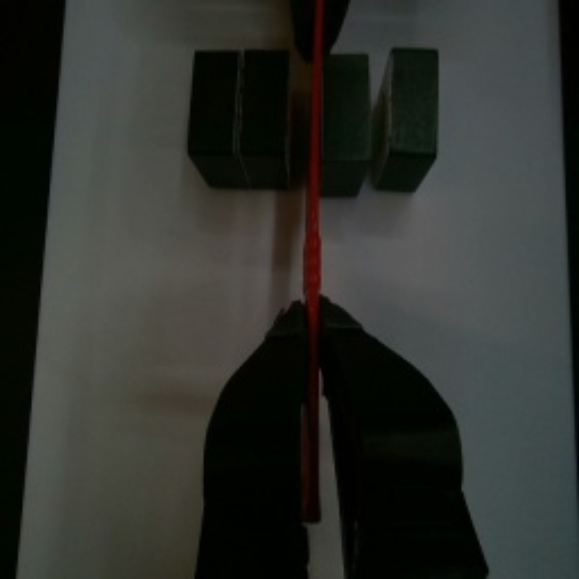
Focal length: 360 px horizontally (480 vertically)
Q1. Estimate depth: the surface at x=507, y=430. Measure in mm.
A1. About 182mm.

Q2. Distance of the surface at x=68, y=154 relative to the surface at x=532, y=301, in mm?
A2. About 269mm.

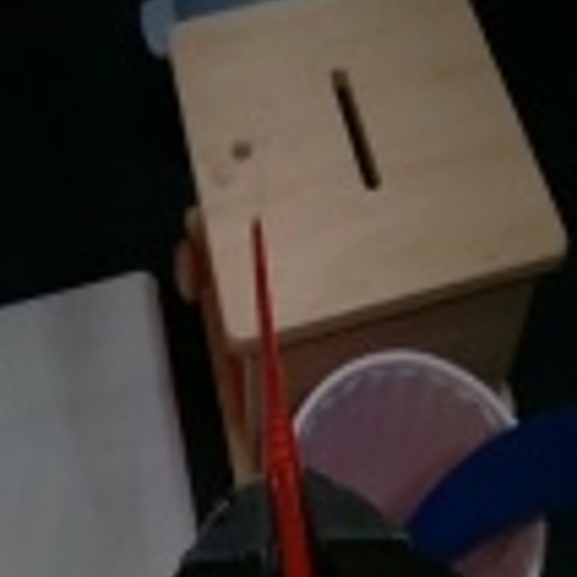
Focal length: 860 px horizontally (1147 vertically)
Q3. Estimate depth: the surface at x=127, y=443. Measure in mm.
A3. About 456mm.

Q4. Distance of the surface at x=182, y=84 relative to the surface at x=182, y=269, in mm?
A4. About 67mm.

